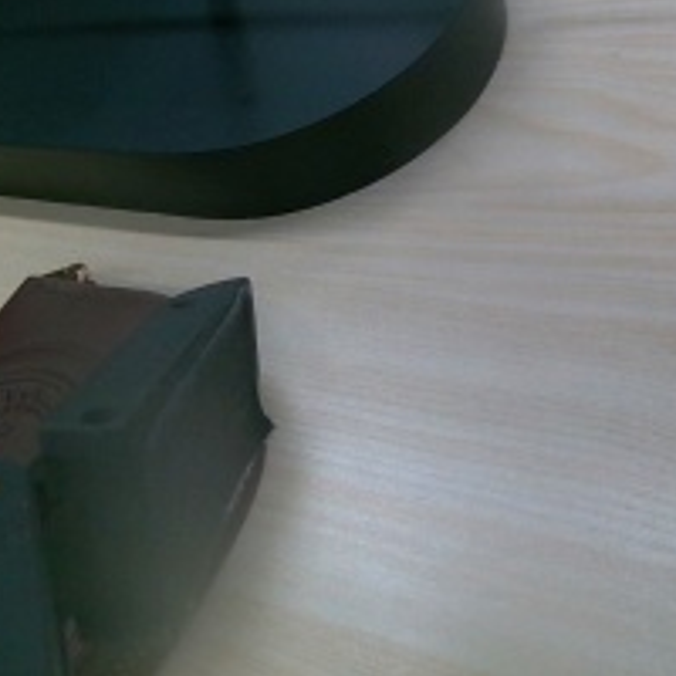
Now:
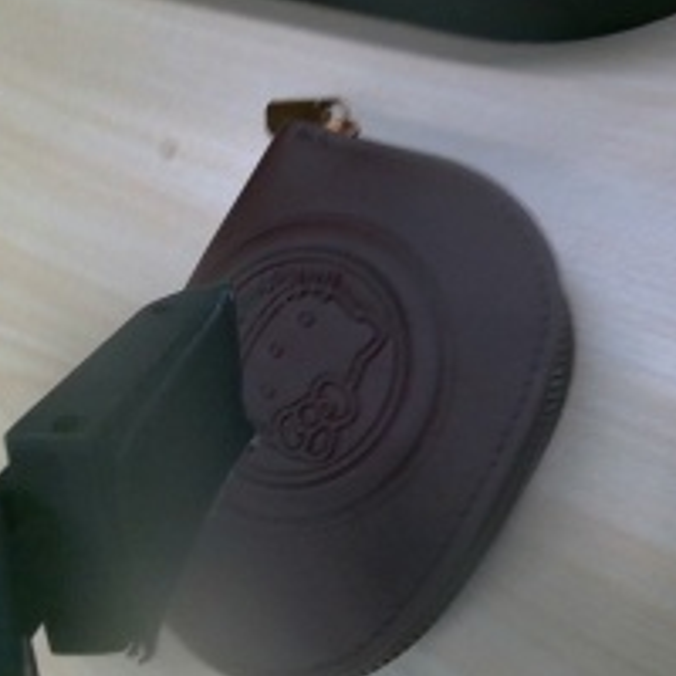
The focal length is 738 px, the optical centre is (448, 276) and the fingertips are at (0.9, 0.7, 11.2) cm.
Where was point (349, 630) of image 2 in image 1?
out of view
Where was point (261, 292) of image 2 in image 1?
out of view
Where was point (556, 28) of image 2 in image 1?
[271, 202]
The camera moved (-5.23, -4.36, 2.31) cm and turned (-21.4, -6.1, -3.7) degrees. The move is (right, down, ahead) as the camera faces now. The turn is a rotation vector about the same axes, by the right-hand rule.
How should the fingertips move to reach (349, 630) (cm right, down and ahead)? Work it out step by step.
In image 1: out of view, so can't triangulate
Estimated depth ≈ 13.1 cm
Right of the camera = (x - centre x) * depth / focal length = (349 - 448) * 13.1 / 738 = -1.8 cm
Down from the camera = (y - centre y) * depth / focal length = (630 - 276) * 13.1 / 738 = 6.3 cm
From the fingertips = (right, down, depth) - fingertips = (-1.8, 6.3, 13.1) - (0.9, 0.7, 11.2) = (-2.7, 5.6, 1.9) cm
If I closed now, would that point be between the fingertips? no
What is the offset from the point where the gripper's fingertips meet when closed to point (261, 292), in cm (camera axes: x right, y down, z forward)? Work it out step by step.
In image 1: out of view, so can't triangulate
Estimated depth ≈ 15.4 cm
Right of the camera = (x - centre x) * depth / focal length = (261 - 448) * 15.4 / 738 = -3.9 cm
Down from the camera = (y - centre y) * depth / focal length = (292 - 276) * 15.4 / 738 = 0.3 cm
From the fingertips = (right, down, depth) - fingertips = (-3.9, 0.3, 15.4) - (0.9, 0.7, 11.2) = (-4.8, -0.4, 4.2) cm
If I closed now, would that point be between the fingertips? no
